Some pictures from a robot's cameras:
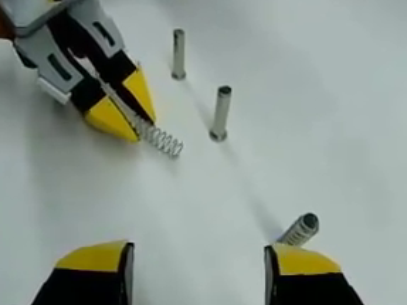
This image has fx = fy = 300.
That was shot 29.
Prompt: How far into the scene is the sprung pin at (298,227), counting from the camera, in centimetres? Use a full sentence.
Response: Relative to the camera, the sprung pin at (298,227) sits at a depth of 18.3 cm.

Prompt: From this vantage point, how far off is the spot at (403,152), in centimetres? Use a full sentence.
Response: The spot at (403,152) lies at roughly 28.8 cm from the camera.

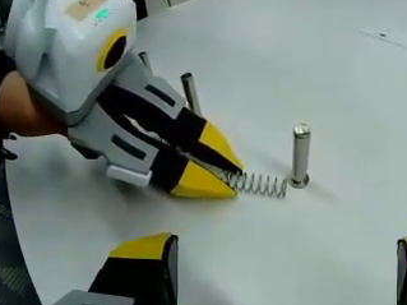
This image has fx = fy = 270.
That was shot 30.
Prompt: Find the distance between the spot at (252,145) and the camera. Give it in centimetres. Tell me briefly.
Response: The spot at (252,145) sits 24.9 cm from the camera.

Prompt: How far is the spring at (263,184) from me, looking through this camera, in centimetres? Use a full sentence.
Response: From where the picture was taken, the spring at (263,184) is about 21.8 cm away.

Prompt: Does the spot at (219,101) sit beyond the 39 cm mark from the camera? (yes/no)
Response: No.

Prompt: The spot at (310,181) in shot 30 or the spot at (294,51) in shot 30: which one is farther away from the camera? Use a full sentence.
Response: Given the spot at (310,181) in shot 30 and the spot at (294,51) in shot 30, the farther one from the lens is the spot at (294,51) in shot 30.

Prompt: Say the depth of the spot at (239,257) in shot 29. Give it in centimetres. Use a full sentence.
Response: By my estimate, the spot at (239,257) in shot 29 is 21.8 cm from the camera.

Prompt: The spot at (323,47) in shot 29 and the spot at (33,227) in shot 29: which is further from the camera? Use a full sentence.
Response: Comparing the spot at (323,47) in shot 29 with the spot at (33,227) in shot 29, the object at greater depth is the spot at (323,47) in shot 29.

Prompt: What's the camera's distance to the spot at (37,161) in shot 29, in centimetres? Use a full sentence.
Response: The spot at (37,161) in shot 29 appears at a camera distance of 25.1 cm.

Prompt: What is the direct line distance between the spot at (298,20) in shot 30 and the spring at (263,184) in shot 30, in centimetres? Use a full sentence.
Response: Taking depth into account, the spot at (298,20) in shot 30 and the spring at (263,184) in shot 30 are 37.9 cm apart.

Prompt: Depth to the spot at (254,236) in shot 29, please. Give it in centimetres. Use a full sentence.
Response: By my estimate, the spot at (254,236) in shot 29 is 22.9 cm from the camera.

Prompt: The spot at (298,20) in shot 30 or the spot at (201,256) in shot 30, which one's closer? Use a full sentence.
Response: Of the spot at (201,256) in shot 30 and the spot at (298,20) in shot 30, the camera is closer to the spot at (201,256) in shot 30.

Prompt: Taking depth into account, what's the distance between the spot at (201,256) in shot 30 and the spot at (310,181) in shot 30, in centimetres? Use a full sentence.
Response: The spot at (201,256) in shot 30 and the spot at (310,181) in shot 30 are 10.6 cm apart.

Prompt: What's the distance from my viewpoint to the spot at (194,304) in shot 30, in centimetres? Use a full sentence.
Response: The scene depth at the spot at (194,304) in shot 30 is 16.4 cm.

